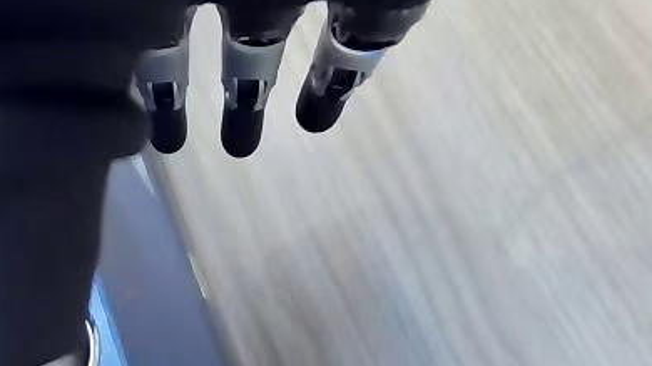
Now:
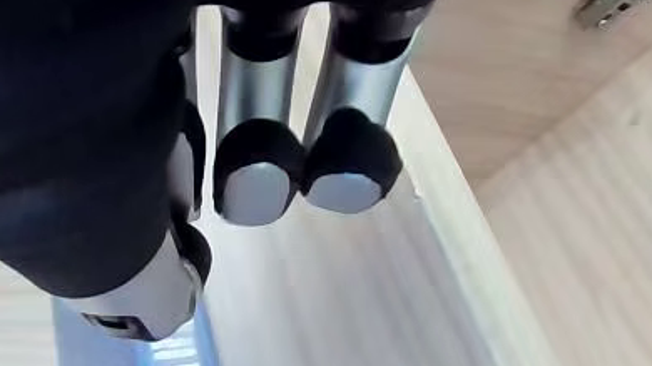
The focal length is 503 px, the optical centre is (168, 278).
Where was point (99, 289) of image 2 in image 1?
on the gripper
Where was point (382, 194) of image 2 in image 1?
moved
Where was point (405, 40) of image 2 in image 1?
on the gripper
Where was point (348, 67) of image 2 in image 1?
on the gripper
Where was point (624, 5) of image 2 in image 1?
out of view
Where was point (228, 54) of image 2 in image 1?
on the gripper
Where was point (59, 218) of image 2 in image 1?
on the gripper
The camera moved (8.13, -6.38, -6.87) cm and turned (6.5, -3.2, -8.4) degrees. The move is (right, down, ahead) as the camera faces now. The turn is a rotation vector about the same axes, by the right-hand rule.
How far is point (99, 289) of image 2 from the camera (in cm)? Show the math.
In image 1: it moves with the camera, so can't triangulate
Depth ≈ 8.9 cm
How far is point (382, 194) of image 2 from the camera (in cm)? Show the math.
In image 1: it moved, so can't triangulate
Depth ≈ 11.5 cm
